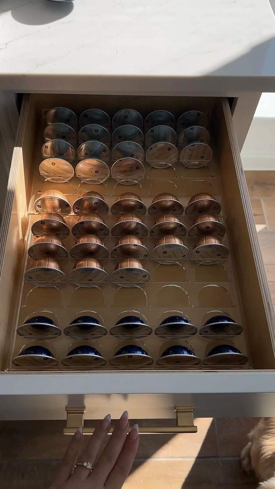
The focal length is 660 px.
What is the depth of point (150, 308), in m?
0.989
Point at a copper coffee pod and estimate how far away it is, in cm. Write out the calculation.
Location: (45, 273)
Endpoints: (25, 273), (64, 273)
Span in the image = 64 - 25 = 39 px
True span ~ 5.8 cm
Depth = focal length * true span / span in the image = 660 * 5.8 / 39 = 98.2 cm
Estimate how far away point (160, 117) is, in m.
1.162
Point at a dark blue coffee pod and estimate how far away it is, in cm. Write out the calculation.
Location: (35, 357)
Endpoints: (13, 358), (54, 357)
Span in the image = sqrt((54 - 13)**2 + (358 - 357)**2) = 41 px
True span ~ 5.6 cm
Depth = focal length * true span / span in the image = 660 * 5.6 / 41 = 90.1 cm
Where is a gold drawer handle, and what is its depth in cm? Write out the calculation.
Location: (148, 430)
Endpoints: (67, 422), (193, 422)
Span in the image = 193 - 67 = 126 px
True span ~ 16.1 cm
Depth = focal length * true span / span in the image = 660 * 16.1 / 126 = 84.3 cm
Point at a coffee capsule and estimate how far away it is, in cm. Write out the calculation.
Location: (83, 357)
Endpoints: (62, 359), (104, 358)
Span in the image = sqrt((104 - 62)**2 + (359 - 358)**2) = 42 px
True span ~ 5.8 cm
Depth = focal length * true span / span in the image = 660 * 5.8 / 42 = 91.1 cm
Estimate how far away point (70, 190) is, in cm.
110.5
